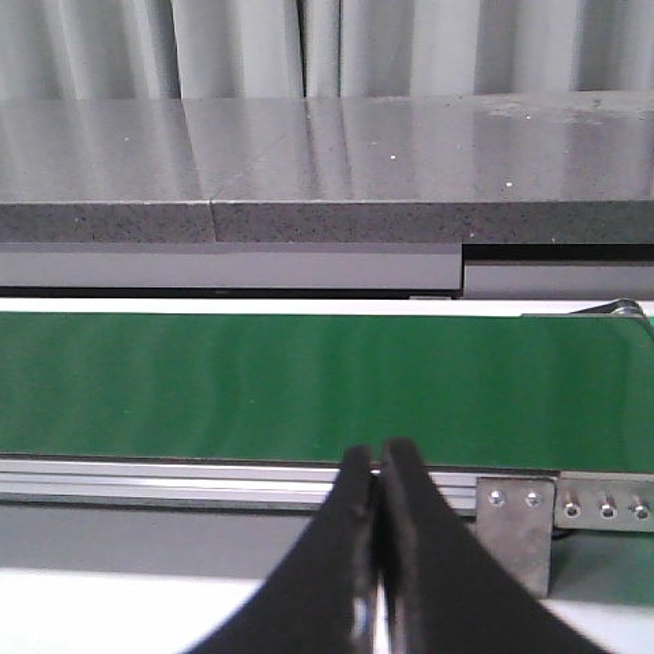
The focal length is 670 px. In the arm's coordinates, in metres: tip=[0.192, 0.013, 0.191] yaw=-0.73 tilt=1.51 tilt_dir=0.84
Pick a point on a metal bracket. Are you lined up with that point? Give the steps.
Metal bracket: pixel (515, 507)
Where the gripper would land if lowered vertically: below the picture
Gap right in the picture ≈ 0.057 m
Gap up in the picture ≈ 0.141 m
Picture right, in the arm's axes = (cos(yaw), sin(yaw)) = (cos(-0.73), sin(-0.73)) = (0.745, -0.667)
Picture up, in the arm's axes = (-sin(yaw), cos(yaw)) = (0.667, 0.745)
Move = gap right · picture right + gap up · picture up = 0.057 · (0.745, -0.667) + 0.141 · (0.667, 0.745) = (0.137, 0.067) m
Goal = tip + move = (0.192, 0.013) + (0.137, 0.067) = (0.329, 0.080) m
Length of the move = √(0.137² + 0.067²) = 0.153 m
Lined up (within 0.02 m)? 0.153 ≥ 0.02, so no
